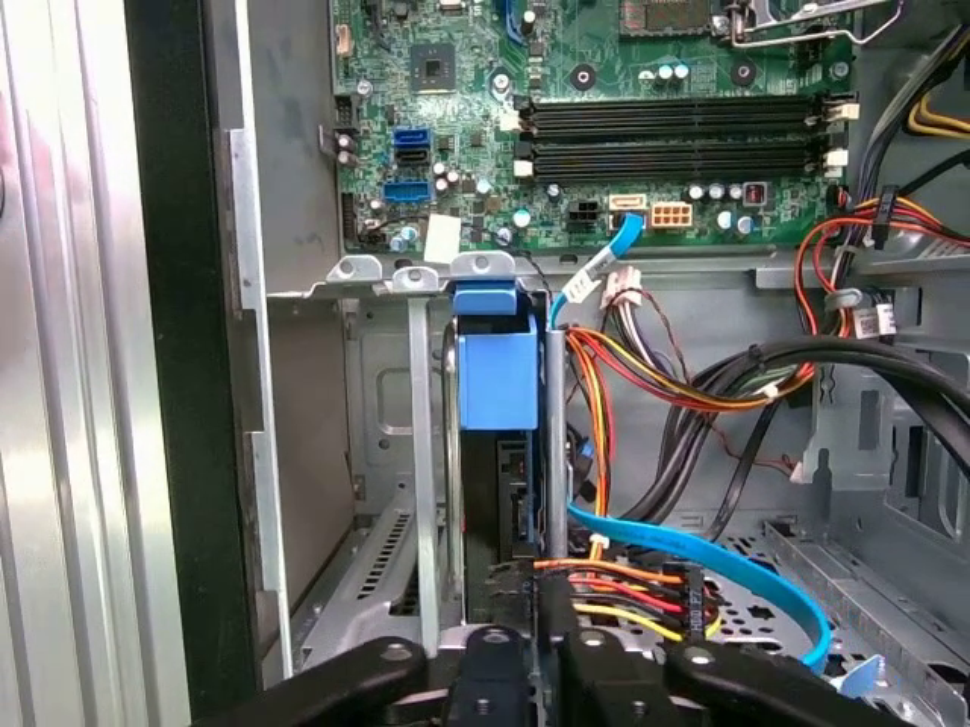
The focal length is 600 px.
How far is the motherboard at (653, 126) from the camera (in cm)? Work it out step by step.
Real size ≈ 23.7 cm
Endpoints: (334, 126), (844, 126)
Size in pixels = 844 - 334 = 510 px
Distance from the camera = focal length * real size / size in pixels = 600 * 23.7 / 510 = 27.9 cm
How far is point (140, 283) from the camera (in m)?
0.326
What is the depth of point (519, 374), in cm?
16.4
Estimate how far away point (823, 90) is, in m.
0.272
